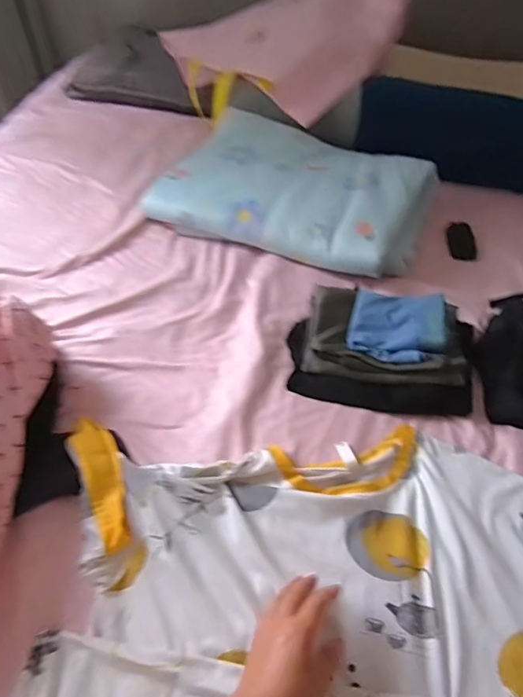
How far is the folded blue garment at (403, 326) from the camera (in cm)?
72.2
